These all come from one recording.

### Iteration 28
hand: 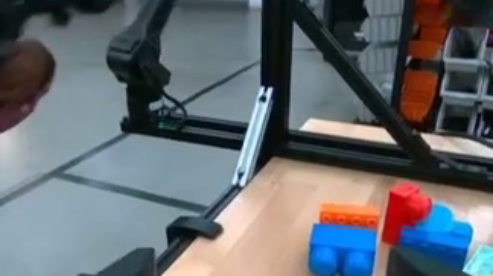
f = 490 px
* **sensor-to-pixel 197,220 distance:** 56.2 cm
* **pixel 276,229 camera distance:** 56.1 cm
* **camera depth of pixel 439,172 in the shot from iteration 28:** 66.2 cm
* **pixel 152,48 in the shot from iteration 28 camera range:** 77.0 cm

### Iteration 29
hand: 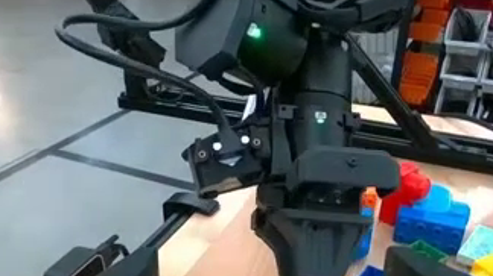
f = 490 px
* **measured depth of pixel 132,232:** 187.0 cm

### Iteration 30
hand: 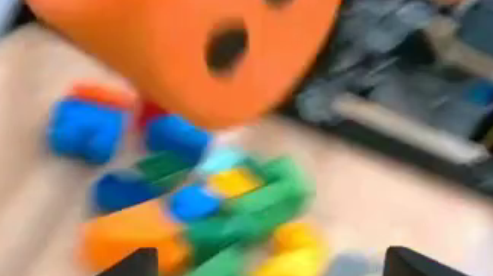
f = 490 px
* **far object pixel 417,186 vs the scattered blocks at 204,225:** Pixel 417,186
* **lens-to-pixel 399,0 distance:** 219.8 cm
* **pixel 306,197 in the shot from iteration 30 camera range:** 49.1 cm
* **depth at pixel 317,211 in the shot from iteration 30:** 52.5 cm

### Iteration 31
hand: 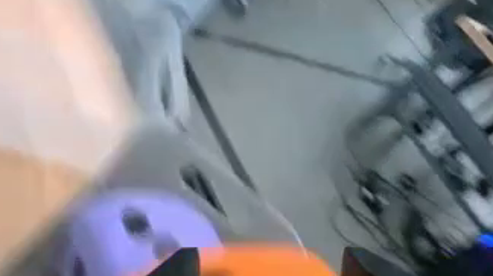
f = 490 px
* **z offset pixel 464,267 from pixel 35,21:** 173.3 cm
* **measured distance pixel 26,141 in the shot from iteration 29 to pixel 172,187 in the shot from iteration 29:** 96.8 cm
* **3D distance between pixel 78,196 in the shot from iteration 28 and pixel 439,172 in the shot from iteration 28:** 196.8 cm
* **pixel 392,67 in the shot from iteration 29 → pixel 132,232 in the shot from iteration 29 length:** 163.6 cm
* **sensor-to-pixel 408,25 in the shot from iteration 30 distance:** 221.6 cm
